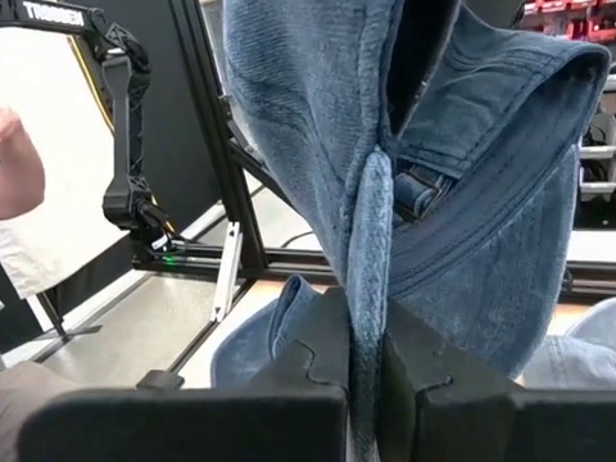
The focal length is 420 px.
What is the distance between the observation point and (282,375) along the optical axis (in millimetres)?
62

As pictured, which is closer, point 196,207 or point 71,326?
point 71,326

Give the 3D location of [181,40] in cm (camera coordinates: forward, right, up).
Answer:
(53.9, -16.5, 24.9)

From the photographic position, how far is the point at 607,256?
542 millimetres

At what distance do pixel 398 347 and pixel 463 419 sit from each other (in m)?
0.026

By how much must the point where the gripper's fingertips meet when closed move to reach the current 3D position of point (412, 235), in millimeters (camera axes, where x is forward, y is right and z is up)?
(25, 23, 18)

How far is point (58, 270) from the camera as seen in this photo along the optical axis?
2.152 m

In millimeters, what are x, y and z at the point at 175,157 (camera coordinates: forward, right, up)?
(2942, -942, 524)

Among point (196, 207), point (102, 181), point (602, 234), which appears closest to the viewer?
point (602, 234)

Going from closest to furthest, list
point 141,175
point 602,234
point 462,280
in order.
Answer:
point 462,280 < point 602,234 < point 141,175

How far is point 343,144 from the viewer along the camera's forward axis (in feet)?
0.301

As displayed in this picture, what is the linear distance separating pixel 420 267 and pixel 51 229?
2.422m

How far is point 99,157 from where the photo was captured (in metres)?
2.398

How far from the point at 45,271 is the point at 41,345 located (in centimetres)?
37.8

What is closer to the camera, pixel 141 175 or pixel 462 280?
pixel 462 280

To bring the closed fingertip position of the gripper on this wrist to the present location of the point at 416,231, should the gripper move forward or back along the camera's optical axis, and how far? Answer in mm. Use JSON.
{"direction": "forward", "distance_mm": 25}

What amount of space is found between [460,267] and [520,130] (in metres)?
0.051

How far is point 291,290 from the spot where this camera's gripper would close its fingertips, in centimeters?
44.3

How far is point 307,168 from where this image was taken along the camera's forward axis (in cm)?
10.3

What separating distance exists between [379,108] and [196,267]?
0.700 meters

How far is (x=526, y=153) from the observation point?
0.139 m

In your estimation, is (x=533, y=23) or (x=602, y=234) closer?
(x=602, y=234)

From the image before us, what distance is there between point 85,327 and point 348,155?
2.474m

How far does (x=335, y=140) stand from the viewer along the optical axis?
9.3cm

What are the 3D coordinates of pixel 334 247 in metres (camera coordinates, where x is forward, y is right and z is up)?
(0.097, 0.006, -0.004)

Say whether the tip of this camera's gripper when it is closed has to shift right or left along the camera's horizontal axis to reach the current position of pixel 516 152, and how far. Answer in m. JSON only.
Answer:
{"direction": "right", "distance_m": 0.059}

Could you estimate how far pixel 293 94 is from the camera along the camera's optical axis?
10.0 centimetres
